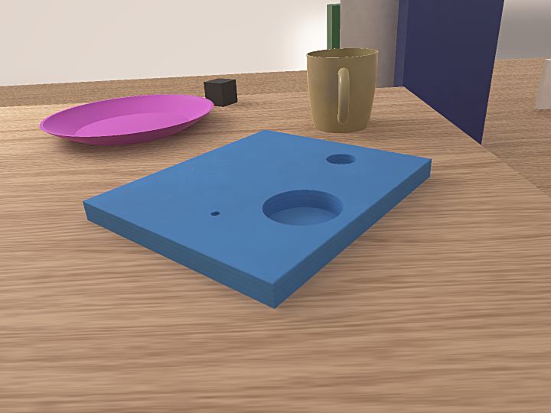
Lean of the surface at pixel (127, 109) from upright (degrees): 62
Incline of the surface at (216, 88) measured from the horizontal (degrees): 90
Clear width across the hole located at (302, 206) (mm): 51
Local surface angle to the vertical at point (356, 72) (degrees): 2
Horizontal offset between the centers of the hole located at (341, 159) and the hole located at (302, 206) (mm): 89
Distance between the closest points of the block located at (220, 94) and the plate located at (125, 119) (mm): 33
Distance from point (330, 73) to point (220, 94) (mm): 208
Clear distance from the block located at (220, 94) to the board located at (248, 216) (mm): 183
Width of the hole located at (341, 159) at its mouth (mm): 24
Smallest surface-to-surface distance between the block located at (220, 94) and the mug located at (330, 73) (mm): 151
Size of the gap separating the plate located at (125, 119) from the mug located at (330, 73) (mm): 111
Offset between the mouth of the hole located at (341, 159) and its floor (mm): 8
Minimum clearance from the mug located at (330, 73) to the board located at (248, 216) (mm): 40
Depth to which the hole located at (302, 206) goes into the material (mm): 13
